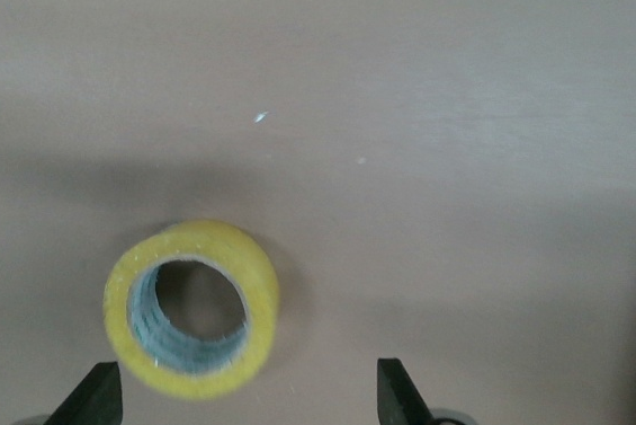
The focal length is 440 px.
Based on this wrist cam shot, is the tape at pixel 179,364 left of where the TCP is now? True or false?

True

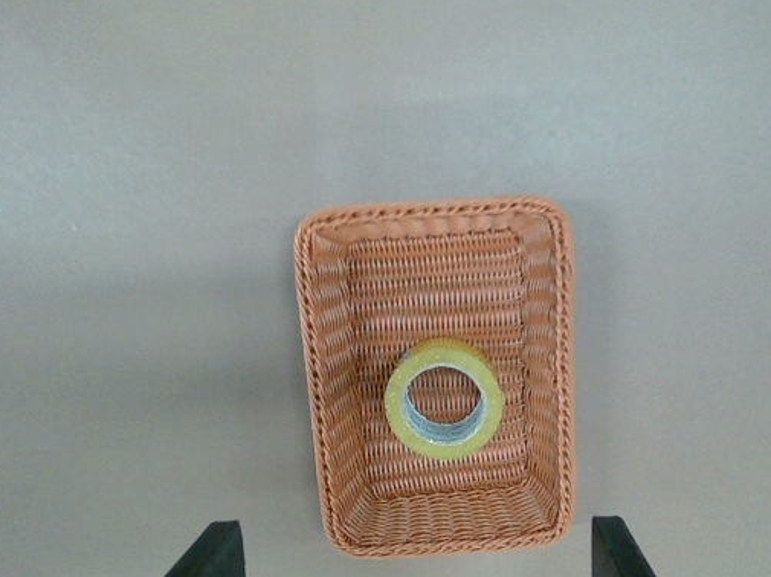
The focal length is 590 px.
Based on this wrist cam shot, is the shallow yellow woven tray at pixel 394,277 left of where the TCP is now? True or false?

True

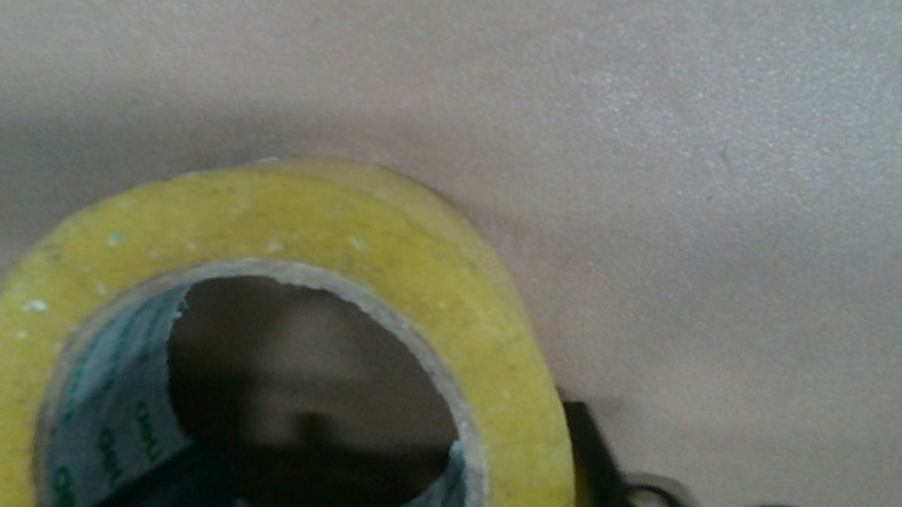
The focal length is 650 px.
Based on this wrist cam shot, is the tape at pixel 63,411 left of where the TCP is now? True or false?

True

